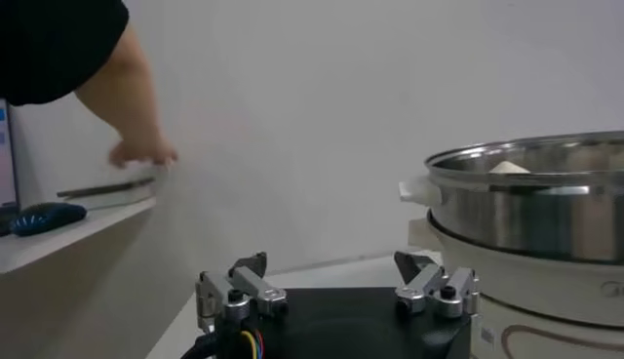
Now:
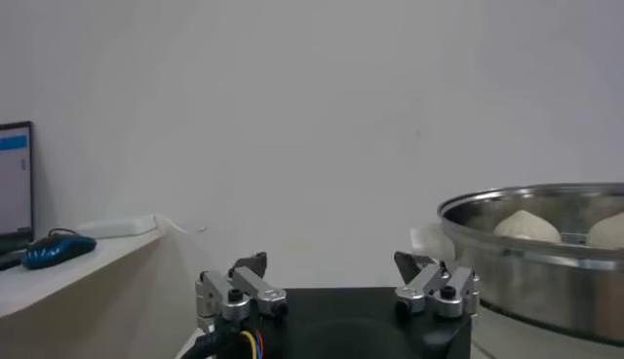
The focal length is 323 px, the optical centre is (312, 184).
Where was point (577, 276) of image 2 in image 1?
[556, 203]
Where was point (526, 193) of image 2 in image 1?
[510, 147]
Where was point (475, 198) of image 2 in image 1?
[461, 153]
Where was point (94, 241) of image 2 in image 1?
[83, 209]
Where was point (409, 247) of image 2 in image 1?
[397, 210]
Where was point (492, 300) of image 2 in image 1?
[476, 236]
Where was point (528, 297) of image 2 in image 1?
[511, 228]
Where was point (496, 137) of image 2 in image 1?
[481, 99]
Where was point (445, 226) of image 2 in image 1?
[432, 175]
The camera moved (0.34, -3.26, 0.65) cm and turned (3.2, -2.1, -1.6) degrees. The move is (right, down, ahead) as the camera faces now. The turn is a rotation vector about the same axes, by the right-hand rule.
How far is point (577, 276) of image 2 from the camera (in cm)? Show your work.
In image 1: (556, 203)
Lens distortion: small
Corrected for the turn = (556, 203) rotated by (-3.2, 2.1, 1.6) degrees = (576, 229)
Disparity in y = 229 - 276 = -47 px
Pixels from centre = 229 - 184 = 45 px
Depth = (focal length · move down - pixels from centre · move ahead) / disparity = (323 · (-3.26) - 45 · 0.65) / (-47) = (-1052.98 - 29.25) / (-47) = -1082.23 / (-47) = 23.0 cm
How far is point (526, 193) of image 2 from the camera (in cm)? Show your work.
In image 1: (510, 147)
Lens distortion: small
Corrected for the turn = (510, 147) rotated by (-3.2, 2.1, 1.6) degrees = (526, 170)
Disparity in y = 170 - 193 = -23 px
Pixels from centre = 170 - 184 = -14 px
Depth = (focal length · move down - pixels from centre · move ahead) / disparity = (323 · (-3.26) - (-14) · 0.65) / (-23) = (-1052.98 - (-9.1)) / (-23) = -1043.88 / (-23) = 45.4 cm
